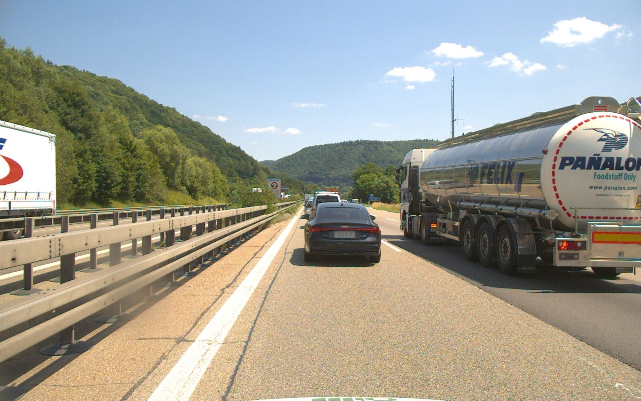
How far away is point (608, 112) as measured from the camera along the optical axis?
9.45m

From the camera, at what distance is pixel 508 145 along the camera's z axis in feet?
40.1

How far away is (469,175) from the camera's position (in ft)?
47.9

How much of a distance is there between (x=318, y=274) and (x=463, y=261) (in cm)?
454

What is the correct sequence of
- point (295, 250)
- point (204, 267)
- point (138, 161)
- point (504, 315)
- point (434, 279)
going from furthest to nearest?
point (138, 161) → point (295, 250) → point (204, 267) → point (434, 279) → point (504, 315)

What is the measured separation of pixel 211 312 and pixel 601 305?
5.75 meters

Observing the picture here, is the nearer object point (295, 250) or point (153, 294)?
point (153, 294)

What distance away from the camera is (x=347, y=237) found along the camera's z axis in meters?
12.2

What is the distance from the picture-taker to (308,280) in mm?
9967

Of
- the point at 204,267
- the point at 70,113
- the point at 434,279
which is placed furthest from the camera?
the point at 70,113

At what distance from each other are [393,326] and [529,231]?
17.2 ft

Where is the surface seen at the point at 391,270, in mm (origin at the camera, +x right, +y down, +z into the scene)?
(1421, 1512, 11679)

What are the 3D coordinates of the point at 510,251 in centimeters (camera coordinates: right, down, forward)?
(389, 109, 1134)

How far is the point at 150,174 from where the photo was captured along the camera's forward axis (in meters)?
77.1

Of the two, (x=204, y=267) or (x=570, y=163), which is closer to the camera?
(x=570, y=163)

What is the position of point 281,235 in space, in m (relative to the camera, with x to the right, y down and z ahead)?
(-1.84, 1.52, 22.59)

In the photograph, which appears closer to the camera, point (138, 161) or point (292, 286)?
point (292, 286)

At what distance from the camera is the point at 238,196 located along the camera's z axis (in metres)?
27.9

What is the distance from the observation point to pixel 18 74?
4819cm

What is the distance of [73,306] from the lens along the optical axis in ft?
15.1

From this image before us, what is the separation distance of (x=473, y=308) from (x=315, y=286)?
9.26ft

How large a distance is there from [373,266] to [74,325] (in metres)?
8.47

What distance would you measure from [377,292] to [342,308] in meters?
1.58
